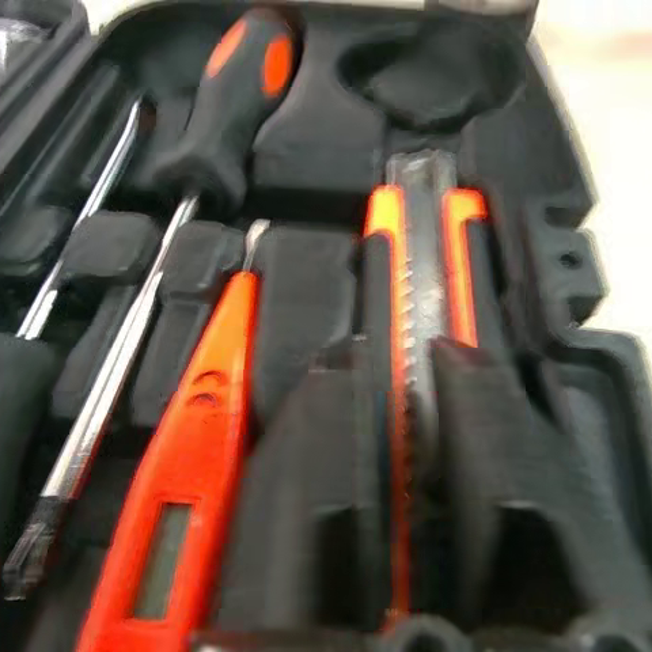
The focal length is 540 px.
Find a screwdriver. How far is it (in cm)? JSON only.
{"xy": [163, 563], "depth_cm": 8.0}
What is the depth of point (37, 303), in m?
0.11
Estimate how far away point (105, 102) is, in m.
0.15
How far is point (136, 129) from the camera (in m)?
0.15
